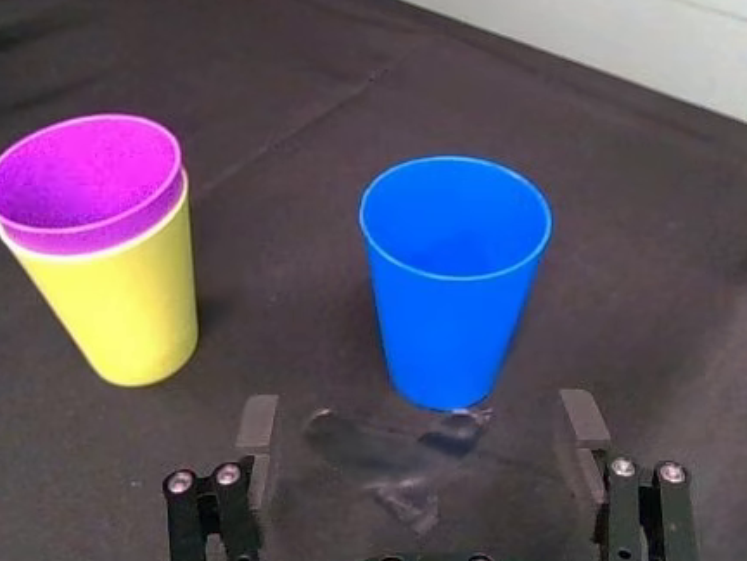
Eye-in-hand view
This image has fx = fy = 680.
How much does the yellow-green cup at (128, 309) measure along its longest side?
It measures roughly 101 millimetres.
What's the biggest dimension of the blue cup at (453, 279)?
About 94 millimetres.
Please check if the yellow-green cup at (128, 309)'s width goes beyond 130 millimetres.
no
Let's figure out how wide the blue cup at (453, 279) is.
About 57 millimetres.
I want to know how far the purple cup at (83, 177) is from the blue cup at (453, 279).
They're about 147 millimetres apart.
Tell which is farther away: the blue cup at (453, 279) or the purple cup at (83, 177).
That's the purple cup.
